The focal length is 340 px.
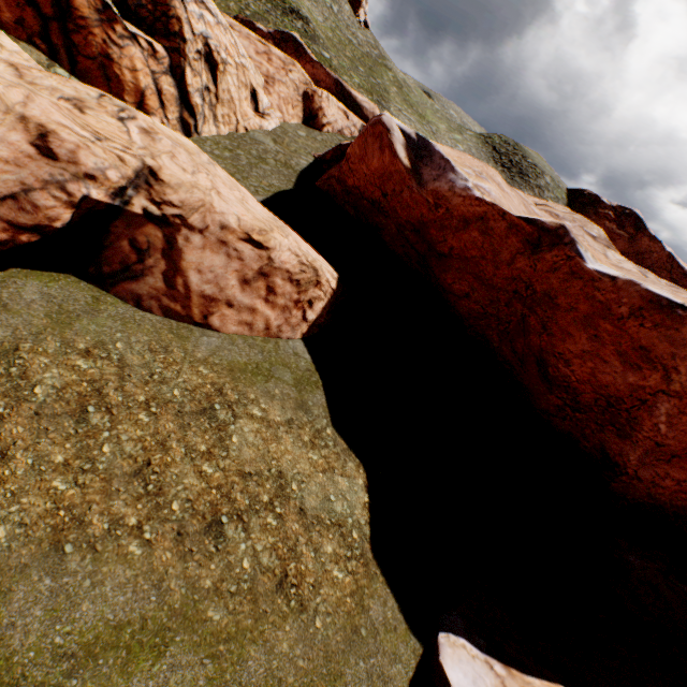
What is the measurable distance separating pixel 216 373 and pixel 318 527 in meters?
5.43

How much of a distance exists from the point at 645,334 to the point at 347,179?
1621 cm

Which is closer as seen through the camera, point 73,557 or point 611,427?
point 73,557

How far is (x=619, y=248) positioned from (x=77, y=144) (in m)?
60.6

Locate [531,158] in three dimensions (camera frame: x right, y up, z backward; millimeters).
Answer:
(30301, 29783, -55250)

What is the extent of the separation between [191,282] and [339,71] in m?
41.3

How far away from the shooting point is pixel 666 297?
11008 mm

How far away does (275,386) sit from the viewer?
11.4 m

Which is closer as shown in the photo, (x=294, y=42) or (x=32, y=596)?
(x=32, y=596)

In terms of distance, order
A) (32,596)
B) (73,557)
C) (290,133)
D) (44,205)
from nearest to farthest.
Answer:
(32,596), (73,557), (44,205), (290,133)

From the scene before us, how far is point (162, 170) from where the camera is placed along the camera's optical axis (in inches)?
440

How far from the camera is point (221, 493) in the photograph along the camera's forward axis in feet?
28.6

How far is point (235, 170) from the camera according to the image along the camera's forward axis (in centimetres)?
1881

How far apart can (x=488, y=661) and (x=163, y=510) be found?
28.3 feet

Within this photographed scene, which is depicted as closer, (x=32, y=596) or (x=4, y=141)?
(x=32, y=596)

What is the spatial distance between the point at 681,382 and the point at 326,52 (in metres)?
48.5

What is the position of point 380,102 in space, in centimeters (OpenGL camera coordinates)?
(433, 2815, -4012)

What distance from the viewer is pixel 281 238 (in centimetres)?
1309

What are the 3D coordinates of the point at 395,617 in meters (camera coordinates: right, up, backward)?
(1.32, -6.95, -8.70)

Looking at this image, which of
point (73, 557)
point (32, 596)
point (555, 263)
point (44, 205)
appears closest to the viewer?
point (32, 596)

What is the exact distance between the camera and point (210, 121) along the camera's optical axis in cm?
1994

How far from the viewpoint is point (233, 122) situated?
70.2 feet

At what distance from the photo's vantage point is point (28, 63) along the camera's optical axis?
42.0 feet
